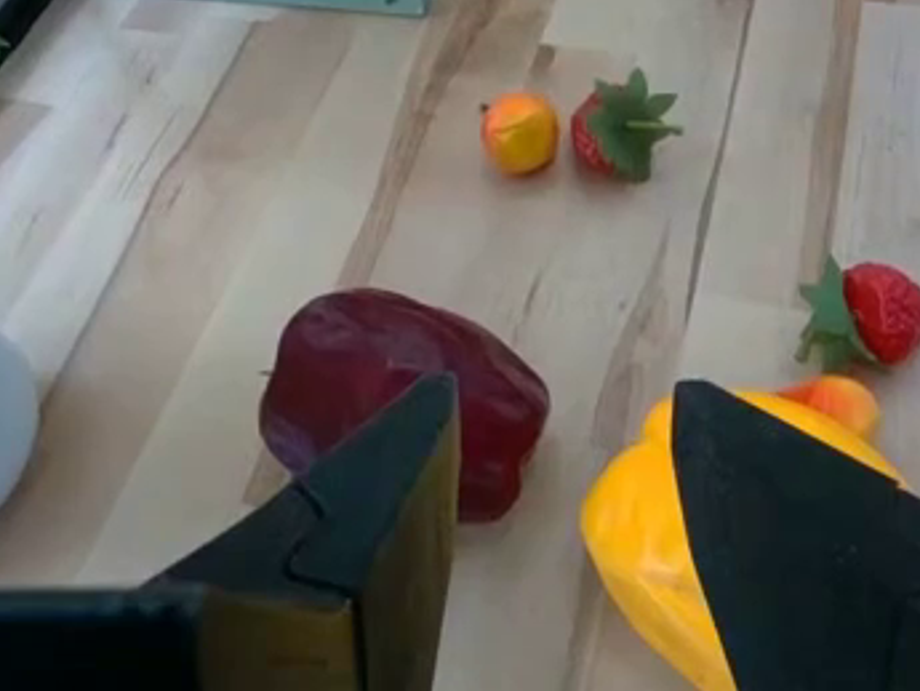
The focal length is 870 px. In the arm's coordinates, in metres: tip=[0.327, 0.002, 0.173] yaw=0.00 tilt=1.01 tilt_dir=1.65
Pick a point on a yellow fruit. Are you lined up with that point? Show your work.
Yellow fruit: pixel (644, 537)
Where the gripper would land, going straight down: (595, 688)
Offset right in the image ~ 0.014 m
Offset up in the image ~ 0.021 m
Image right, in the arm's axes = (cos(yaw), sin(yaw)) = (cos(0.00), sin(0.00)) = (1.000, 0.000)
Image up, in the arm's axes = (-sin(yaw), cos(yaw)) = (0.000, 1.000)
Move = offset right * image right + offset up * image up = 0.014 * (1.000, 0.000) + 0.021 * (0.000, 1.000) = (0.014, 0.021) m
Goal = tip + move = (0.327, 0.002) + (0.014, 0.021) = (0.341, 0.023) m
Distance to move = sqrt(0.014**2 + 0.021**2) = 0.025 m
Lined up (within 0.02 m)? 0.025 >= 0.02, so no
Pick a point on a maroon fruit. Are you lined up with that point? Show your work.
Maroon fruit: pixel (356, 361)
Where the gripper would land, going straight down: (595, 688)
Offset right in the image ~ -0.060 m
Offset up in the image ~ 0.073 m
Image right, in the arm's axes = (cos(yaw), sin(yaw)) = (cos(0.00), sin(0.00)) = (1.000, 0.000)
Image up, in the arm's axes = (-sin(yaw), cos(yaw)) = (0.000, 1.000)
Move = offset right * image right + offset up * image up = -0.060 * (1.000, 0.000) + 0.073 * (0.000, 1.000) = (-0.060, 0.073) m
Goal = tip + move = (0.327, 0.002) + (-0.060, 0.073) = (0.267, 0.075) m
Distance to move = sqrt((-0.060)**2 + 0.073**2) = 0.094 m
Lined up (within 0.02 m)? 0.094 >= 0.02, so no
